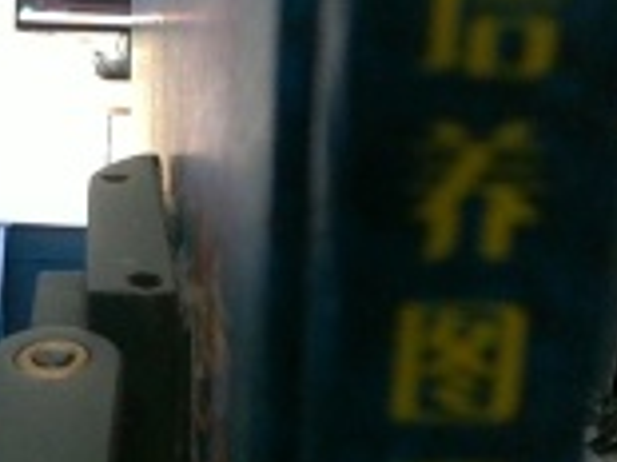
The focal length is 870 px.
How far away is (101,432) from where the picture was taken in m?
0.067

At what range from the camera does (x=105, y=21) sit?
5.366 ft

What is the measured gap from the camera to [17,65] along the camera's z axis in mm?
1598

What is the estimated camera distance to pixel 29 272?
278 mm
